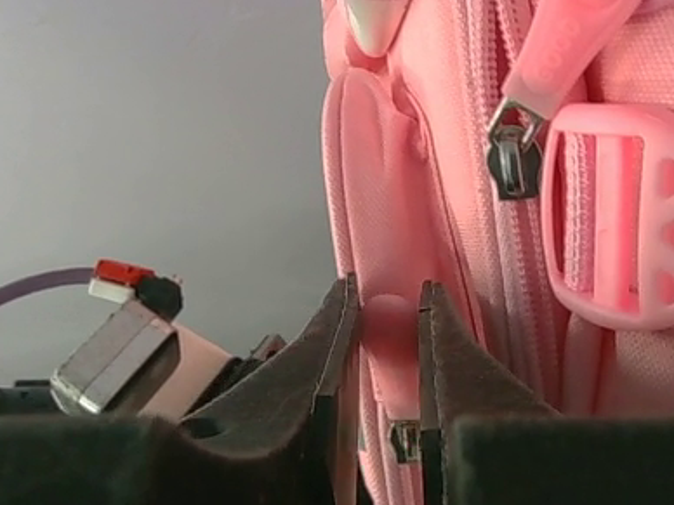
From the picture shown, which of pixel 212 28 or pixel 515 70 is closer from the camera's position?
pixel 515 70

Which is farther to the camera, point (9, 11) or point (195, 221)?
point (195, 221)

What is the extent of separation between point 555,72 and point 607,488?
0.085 m

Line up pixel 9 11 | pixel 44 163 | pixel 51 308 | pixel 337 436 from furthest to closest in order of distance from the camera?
pixel 51 308
pixel 44 163
pixel 9 11
pixel 337 436

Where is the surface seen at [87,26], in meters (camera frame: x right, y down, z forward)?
(-0.234, -0.214, 0.662)

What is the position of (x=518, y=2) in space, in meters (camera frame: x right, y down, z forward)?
(0.031, -0.043, 0.111)

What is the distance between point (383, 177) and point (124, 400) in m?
0.168

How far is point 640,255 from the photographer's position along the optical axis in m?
0.095

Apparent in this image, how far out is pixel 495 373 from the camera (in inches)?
3.53

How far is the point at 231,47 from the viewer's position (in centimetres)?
67.0

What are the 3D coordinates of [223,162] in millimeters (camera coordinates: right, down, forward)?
(-119, -97, 742)

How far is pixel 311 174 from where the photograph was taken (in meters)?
0.749

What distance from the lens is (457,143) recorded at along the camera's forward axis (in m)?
0.129

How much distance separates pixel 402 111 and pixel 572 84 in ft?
0.169

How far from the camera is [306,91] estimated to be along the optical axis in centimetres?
69.4

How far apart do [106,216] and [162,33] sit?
0.220m

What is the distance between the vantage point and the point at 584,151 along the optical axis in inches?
3.92

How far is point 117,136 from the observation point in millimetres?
726

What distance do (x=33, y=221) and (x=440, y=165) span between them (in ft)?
2.407

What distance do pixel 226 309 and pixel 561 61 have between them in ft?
2.554

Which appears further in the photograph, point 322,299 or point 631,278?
point 322,299

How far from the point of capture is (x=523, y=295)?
0.123m

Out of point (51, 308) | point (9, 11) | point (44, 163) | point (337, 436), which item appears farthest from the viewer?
point (51, 308)
